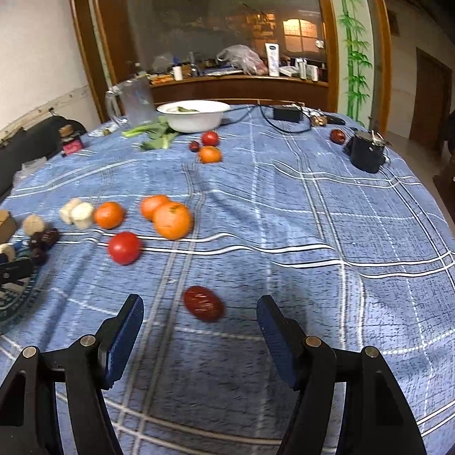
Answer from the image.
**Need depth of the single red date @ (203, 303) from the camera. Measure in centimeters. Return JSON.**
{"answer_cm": 14.1}

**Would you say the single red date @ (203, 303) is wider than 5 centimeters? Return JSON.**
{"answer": false}

